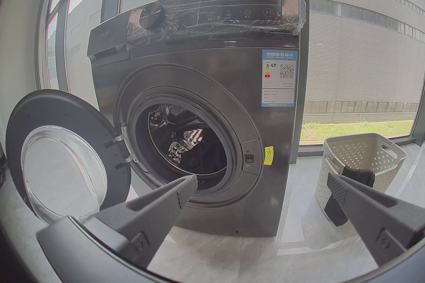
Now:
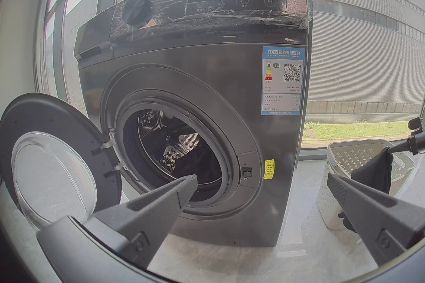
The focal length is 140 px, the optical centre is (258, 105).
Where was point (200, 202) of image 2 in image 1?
[206, 190]
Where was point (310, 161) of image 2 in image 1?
[309, 158]
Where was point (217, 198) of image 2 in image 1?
[222, 185]
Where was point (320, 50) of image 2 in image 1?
[319, 51]
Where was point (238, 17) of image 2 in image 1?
[242, 26]
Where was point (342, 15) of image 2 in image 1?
[342, 15]
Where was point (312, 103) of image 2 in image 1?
[312, 103]
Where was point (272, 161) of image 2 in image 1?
[271, 148]
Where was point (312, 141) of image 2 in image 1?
[313, 141]
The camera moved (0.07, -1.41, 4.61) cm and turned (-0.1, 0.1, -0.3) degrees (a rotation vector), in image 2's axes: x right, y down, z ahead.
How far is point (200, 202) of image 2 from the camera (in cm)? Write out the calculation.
Same point in image 1: (206, 190)
Lens distortion: too large to triangulate
Depth ≈ 32.7 cm
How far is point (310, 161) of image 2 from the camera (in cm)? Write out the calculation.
Same point in image 1: (309, 158)
Lens distortion: too large to triangulate
Depth ≈ 98.4 cm
